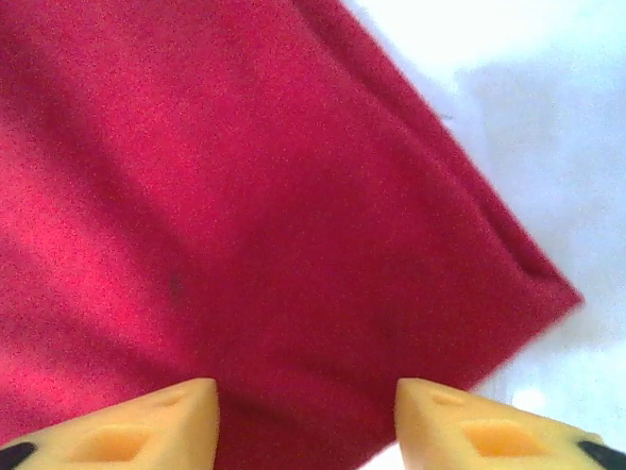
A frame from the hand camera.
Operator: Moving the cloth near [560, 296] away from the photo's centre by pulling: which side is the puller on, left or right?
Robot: right
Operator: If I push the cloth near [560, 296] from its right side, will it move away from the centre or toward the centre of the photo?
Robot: toward the centre
